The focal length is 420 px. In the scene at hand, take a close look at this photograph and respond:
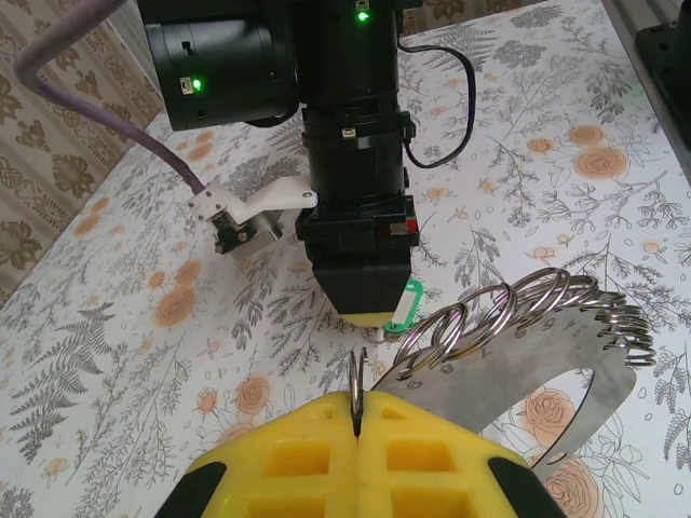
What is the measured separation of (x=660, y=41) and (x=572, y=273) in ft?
0.98

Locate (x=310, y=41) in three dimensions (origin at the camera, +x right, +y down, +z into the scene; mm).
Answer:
(-19, -107, 204)

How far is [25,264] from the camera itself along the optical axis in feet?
1.86

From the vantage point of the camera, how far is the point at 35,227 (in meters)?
0.58

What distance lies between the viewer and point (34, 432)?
35.6cm

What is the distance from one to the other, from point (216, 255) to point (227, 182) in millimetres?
126

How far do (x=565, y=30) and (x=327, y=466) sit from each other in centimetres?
58.8

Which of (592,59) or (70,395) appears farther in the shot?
(592,59)

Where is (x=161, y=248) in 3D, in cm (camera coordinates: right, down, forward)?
(-21.2, -1.2, 47.3)

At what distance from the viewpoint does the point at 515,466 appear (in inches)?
2.44

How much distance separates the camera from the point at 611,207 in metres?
0.32

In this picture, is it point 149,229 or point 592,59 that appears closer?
point 592,59

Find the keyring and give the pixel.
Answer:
(491, 378)

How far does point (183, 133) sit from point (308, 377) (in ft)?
1.68

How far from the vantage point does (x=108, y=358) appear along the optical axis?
0.39 metres

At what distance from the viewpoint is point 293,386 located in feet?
1.00

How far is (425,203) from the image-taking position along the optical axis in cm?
38.3

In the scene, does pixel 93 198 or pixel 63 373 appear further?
pixel 93 198
